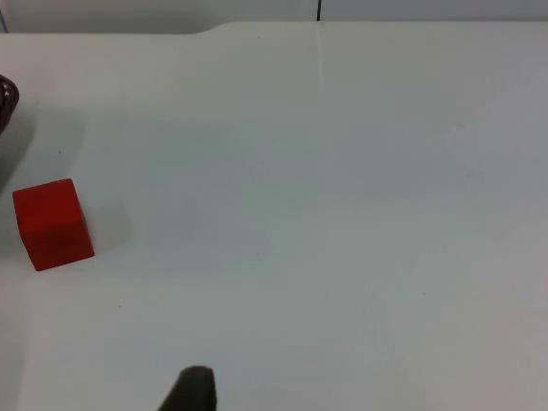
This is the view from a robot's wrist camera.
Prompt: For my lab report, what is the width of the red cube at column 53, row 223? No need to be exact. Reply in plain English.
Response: The red cube at column 53, row 223: about 5 centimeters.

